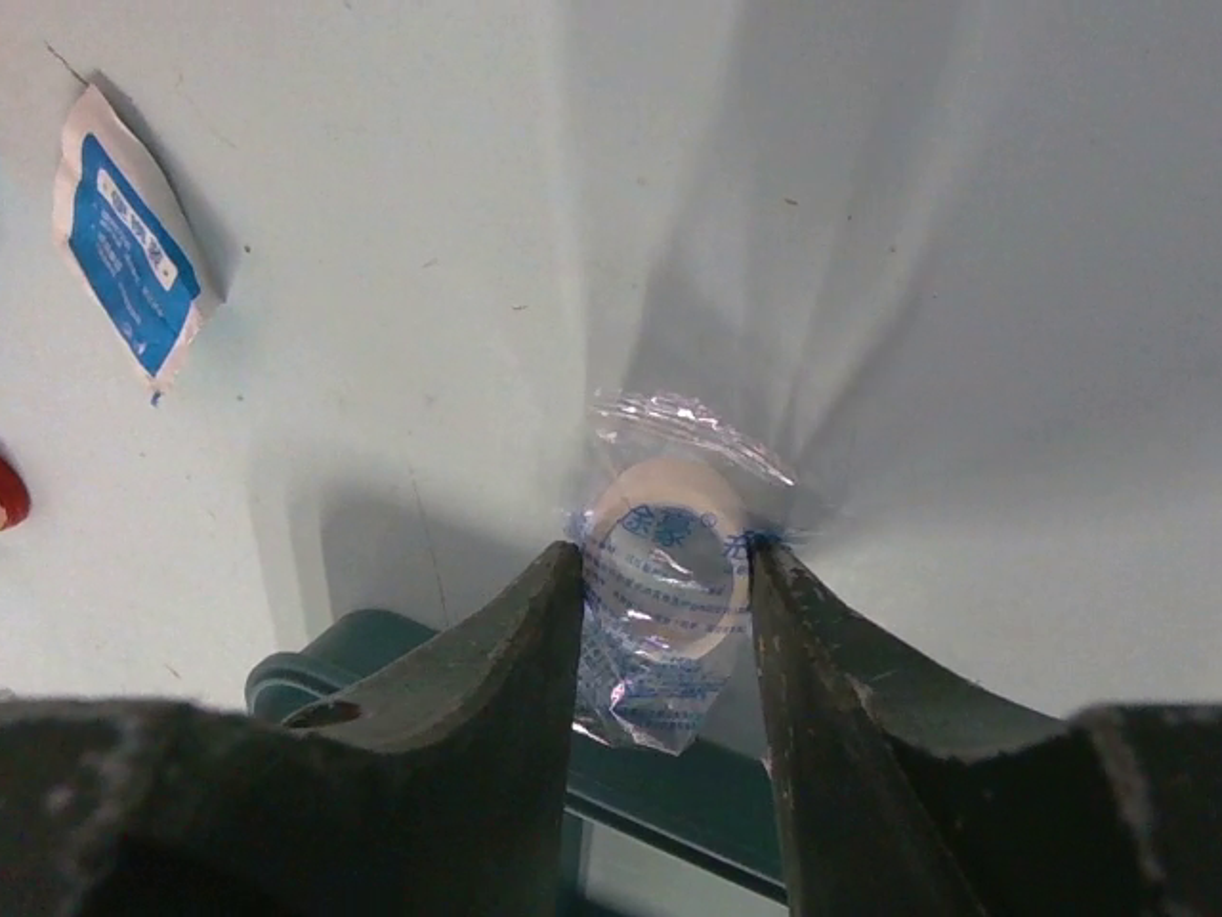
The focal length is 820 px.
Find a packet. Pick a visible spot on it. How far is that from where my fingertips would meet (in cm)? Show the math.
Where the fingertips would meet: pixel (666, 556), depth: about 14.9 cm
Packet: pixel (125, 239), depth: about 17.1 cm
Forward = object depth - fingertip depth = 17.1 - 14.9 = 2.2 cm
Right of the fingertips: about -11.4 cm
Down from the fingertips: about -6.4 cm
Distance = sqrt(forward^2 + right^2 + down^2) = sqrt(2.2^2 + (-11.4)^2 + (-6.4)^2) = 13.3 cm
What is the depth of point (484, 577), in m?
0.184
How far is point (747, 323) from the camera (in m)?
0.132
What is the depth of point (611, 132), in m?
0.126
